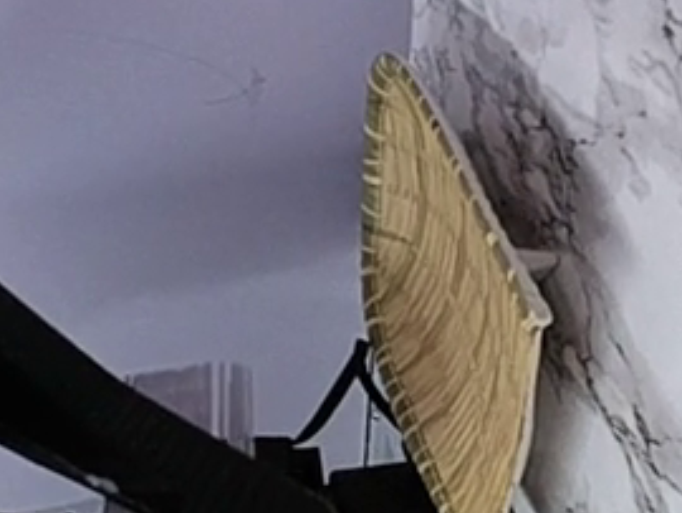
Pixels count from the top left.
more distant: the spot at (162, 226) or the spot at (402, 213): the spot at (162, 226)
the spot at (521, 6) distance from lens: 31.1 centimeters
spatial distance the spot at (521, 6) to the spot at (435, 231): 10.2 centimeters
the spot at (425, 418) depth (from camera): 38.5 centimeters
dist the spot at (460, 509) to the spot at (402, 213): 14.6 centimeters
